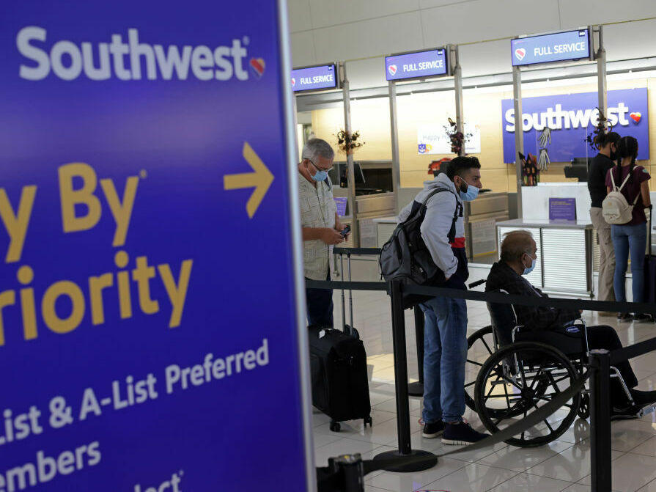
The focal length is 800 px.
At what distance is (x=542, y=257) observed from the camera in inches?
355

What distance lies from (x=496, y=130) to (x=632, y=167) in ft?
21.7

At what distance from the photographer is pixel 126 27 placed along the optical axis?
1.15 m

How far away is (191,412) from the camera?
1.26 meters

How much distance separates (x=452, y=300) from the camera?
13.9 ft

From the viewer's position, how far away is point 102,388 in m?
1.14

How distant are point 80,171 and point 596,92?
11.3 meters

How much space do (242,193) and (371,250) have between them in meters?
4.20

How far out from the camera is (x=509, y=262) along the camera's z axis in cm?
454

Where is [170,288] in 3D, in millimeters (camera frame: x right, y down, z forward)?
(-238, 64, 1214)

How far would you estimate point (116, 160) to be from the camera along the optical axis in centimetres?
113

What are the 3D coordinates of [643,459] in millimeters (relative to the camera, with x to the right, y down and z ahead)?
(1562, 1057, 3980)

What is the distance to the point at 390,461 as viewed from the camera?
78.6 inches

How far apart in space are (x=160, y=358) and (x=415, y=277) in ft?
10.2

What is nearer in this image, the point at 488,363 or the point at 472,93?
the point at 488,363

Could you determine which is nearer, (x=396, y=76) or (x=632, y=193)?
(x=632, y=193)

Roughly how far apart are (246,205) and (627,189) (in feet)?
21.3

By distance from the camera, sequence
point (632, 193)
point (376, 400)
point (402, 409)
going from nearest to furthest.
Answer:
point (402, 409), point (376, 400), point (632, 193)

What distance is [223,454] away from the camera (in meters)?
1.29

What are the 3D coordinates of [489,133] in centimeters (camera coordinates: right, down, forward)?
(276, -193, 1375)

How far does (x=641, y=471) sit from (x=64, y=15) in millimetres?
3595

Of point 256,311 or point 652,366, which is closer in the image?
point 256,311

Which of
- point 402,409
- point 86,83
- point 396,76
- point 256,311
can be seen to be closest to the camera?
point 86,83
